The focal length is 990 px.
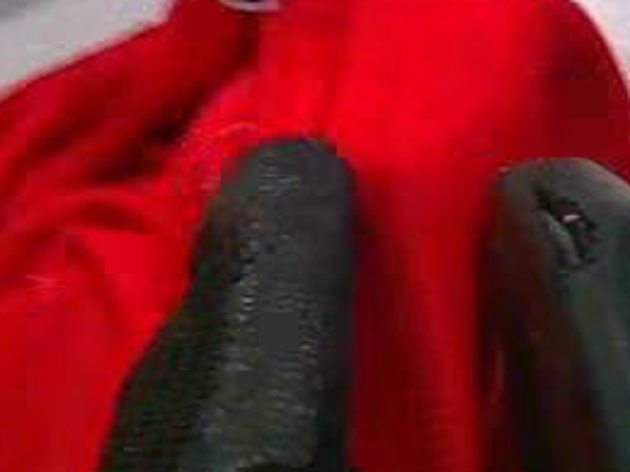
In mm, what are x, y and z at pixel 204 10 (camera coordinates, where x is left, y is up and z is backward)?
(19, 38, -163)

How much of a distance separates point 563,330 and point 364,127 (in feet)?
0.161

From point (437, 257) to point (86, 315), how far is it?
0.063 m

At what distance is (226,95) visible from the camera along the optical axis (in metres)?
0.157

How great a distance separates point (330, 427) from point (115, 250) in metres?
0.088

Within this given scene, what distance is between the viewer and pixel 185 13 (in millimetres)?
167

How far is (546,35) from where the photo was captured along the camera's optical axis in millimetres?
125

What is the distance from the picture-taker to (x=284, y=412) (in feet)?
0.204

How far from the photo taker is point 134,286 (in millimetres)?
138

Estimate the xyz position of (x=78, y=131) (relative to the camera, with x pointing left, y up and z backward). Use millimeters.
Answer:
(44, 19, -179)

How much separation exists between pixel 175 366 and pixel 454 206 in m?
0.042

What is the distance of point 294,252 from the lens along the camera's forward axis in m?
0.074

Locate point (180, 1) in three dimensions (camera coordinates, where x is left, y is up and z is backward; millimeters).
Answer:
(24, 41, -167)

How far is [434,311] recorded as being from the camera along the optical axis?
0.302 ft

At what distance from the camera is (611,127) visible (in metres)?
0.142

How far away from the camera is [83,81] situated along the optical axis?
0.181 meters
